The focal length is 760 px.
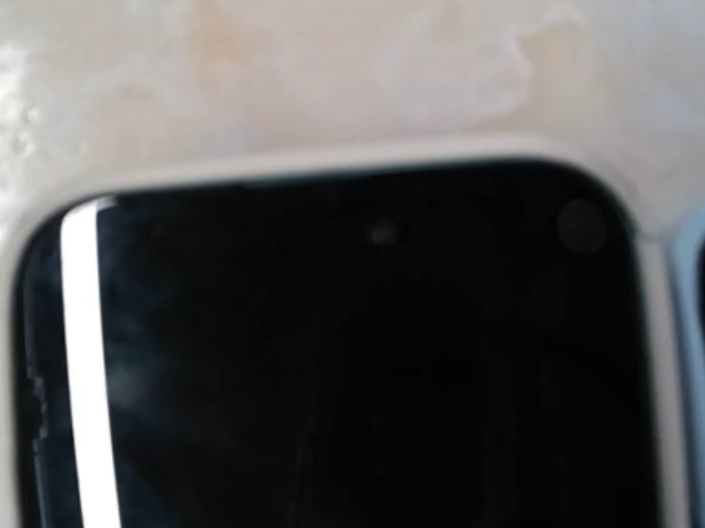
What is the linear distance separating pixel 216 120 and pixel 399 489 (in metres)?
0.06

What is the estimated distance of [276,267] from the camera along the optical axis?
9.6 centimetres

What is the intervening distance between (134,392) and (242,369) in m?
0.01

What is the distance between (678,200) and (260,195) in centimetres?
6.0

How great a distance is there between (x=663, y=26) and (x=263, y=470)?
88 mm

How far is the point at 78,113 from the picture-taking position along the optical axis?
10.7 centimetres

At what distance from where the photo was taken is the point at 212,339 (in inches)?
3.75

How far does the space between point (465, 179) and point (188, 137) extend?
0.129 feet

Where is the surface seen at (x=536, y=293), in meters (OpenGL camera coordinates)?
(0.023, -0.004, -0.096)

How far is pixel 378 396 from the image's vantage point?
9.4cm

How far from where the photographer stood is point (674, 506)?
0.09m

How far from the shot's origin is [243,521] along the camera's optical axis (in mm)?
93

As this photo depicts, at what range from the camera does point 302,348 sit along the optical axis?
0.10 meters

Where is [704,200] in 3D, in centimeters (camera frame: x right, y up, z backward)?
(5.1, 0.9, -10.6)

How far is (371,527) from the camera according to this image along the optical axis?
0.302 feet

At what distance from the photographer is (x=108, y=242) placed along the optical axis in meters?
0.10

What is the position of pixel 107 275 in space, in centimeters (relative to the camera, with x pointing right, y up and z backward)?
(-3.2, -0.1, -9.7)

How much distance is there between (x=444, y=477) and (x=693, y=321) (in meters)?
0.04
